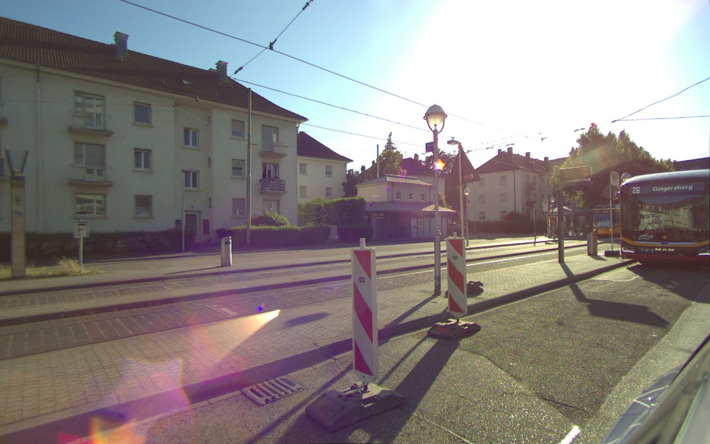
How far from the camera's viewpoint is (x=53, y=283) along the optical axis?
379 inches

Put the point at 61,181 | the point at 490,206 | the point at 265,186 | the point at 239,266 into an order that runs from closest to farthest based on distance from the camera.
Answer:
the point at 239,266 → the point at 61,181 → the point at 265,186 → the point at 490,206

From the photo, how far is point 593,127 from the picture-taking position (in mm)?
51242

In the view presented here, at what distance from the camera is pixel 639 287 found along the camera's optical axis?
840cm

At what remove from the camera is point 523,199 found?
6023 centimetres

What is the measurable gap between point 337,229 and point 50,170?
1932cm

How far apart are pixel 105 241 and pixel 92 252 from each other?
79 cm

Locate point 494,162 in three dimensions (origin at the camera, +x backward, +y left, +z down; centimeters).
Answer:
(-6529, -2575, -947)

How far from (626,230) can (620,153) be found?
1766 inches

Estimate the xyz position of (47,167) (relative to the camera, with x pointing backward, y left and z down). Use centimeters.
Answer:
(-2049, 1691, -270)

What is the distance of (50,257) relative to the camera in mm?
17409

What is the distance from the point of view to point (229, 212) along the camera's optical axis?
27.3m

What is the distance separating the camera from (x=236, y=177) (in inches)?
1094

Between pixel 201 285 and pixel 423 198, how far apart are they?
32.5 meters

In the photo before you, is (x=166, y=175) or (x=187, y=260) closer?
(x=187, y=260)

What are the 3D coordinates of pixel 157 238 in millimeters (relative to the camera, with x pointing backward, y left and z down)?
(-20425, 10729, 1132)

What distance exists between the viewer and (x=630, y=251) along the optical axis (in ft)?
42.0

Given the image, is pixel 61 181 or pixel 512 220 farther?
pixel 512 220

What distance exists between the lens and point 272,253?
19481 millimetres

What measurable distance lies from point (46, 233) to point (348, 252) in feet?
47.8

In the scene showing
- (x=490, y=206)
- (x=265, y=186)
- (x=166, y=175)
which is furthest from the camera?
(x=490, y=206)

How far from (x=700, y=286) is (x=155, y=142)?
26.8 m

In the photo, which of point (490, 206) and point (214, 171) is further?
point (490, 206)
